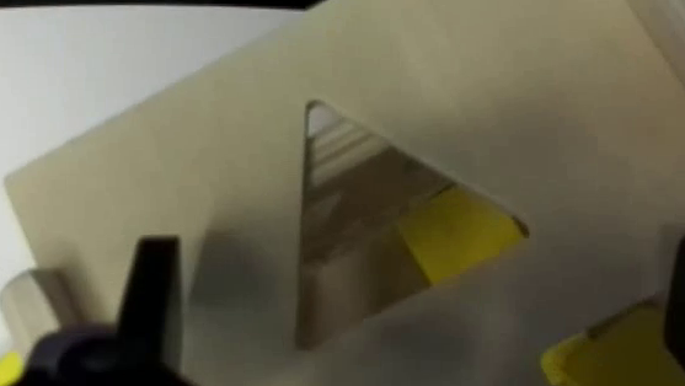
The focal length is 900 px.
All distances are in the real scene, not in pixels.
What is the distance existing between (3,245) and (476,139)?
0.20 metres

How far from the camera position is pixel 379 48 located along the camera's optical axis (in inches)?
6.98

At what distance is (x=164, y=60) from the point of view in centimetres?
31.7

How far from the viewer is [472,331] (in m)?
0.17

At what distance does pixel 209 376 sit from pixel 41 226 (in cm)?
4.5

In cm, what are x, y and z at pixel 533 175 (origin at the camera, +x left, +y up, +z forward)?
(-3.5, 0.3, 17.2)

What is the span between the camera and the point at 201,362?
168 mm

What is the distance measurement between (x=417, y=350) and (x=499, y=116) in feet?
0.15

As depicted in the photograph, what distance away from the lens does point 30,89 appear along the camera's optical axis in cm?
31.9

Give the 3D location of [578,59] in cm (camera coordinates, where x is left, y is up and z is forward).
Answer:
(-4.4, 2.5, 17.5)

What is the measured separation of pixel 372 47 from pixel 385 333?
0.06 m

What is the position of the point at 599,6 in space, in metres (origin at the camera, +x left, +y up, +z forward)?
(-0.048, 0.036, 0.177)

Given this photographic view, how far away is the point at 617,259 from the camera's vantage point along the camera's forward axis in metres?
0.17

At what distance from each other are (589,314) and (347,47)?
0.07 m

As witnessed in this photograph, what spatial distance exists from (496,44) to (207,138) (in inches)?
2.31

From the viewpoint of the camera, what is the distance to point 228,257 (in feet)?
0.56

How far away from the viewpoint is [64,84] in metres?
0.32

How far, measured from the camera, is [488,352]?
6.62 inches
